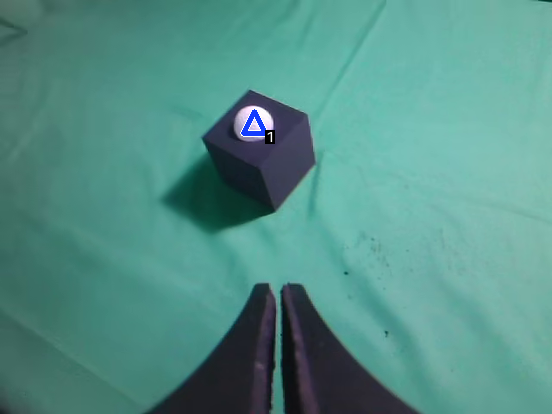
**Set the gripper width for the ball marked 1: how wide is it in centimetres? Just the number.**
4.0

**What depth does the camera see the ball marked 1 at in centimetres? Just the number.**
42.3

